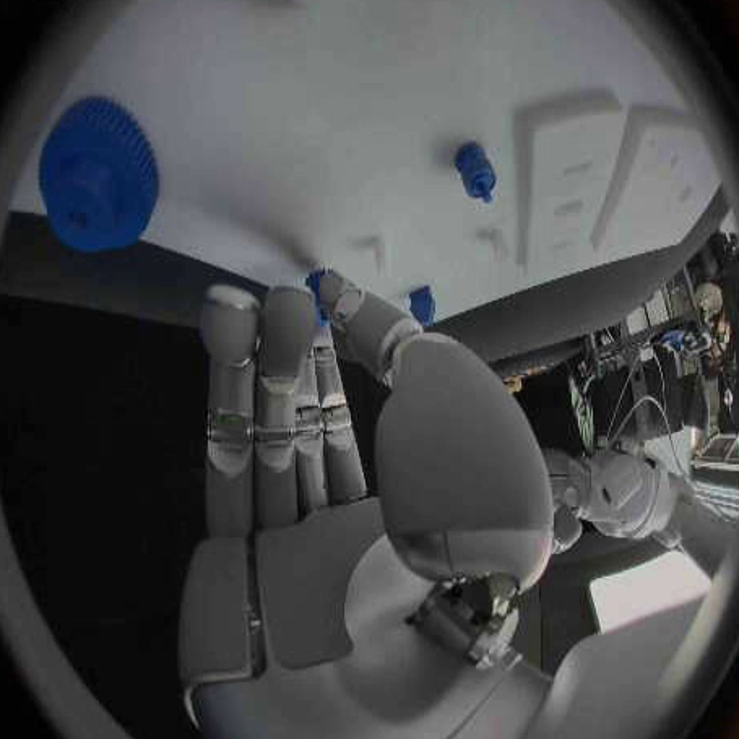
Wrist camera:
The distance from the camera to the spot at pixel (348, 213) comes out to ten centimetres.
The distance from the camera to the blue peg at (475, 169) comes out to seven centimetres.
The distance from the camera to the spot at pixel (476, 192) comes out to seven centimetres.
